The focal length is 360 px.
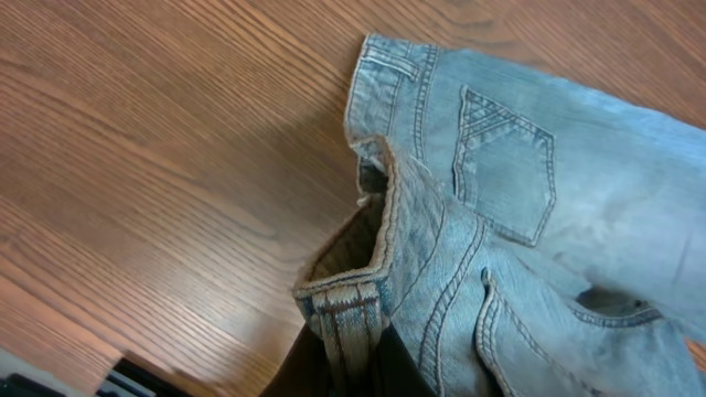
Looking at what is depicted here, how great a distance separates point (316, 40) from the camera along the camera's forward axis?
32.6 cm

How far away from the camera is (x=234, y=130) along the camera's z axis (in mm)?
336

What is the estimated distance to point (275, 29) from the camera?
32.2cm

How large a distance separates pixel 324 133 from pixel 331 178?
42 millimetres

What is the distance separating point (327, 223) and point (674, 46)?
37.6cm

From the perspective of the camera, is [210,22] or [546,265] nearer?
[210,22]

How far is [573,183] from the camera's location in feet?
1.172

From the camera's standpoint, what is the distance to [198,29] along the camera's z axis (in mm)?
319

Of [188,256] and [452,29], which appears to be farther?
[188,256]

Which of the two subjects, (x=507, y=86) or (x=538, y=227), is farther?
(x=538, y=227)

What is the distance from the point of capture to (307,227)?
0.355 m

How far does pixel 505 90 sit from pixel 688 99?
187 mm

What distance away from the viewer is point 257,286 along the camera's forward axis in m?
0.363

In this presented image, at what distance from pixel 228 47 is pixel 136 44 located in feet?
0.270

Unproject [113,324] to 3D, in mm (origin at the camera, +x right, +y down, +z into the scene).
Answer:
(-247, 128, 363)

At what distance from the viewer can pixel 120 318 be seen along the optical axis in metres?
0.362

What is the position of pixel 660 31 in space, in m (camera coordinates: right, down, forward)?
(0.291, -0.160, 0.339)
